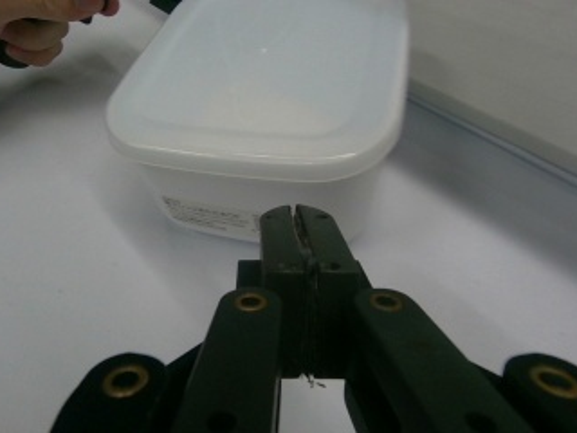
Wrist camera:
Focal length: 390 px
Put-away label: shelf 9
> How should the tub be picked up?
Hold both sides, keeping it level.
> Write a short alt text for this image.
Dark gripper jaws in front of a white tub with a lid.
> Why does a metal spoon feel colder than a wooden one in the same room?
Metal conducts heat away from your hand faster than wood does.
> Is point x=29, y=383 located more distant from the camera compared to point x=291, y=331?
yes
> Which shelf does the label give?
The label gives shelf 9.
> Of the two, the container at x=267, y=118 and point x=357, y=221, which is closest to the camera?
Comparing how far the container at x=267, y=118 and point x=357, y=221 are from the camera, the nearer is the container at x=267, y=118.
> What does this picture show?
A closed black gripper points at a white lidded tub on a pale surface, with part of a person's hand in the upper left corner.
